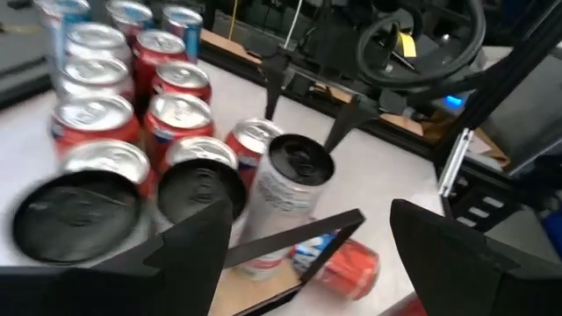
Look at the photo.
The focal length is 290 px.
The axial distance from the jaws to the white can at pixel (295, 169) is 9.4 cm.
To aim the arm at the red cola can at pixel (178, 118), jog it 10.4 cm left and 0.4 cm up.
In camera coordinates, the red cola can at pixel (178, 118) has a depth of 25.4 cm.
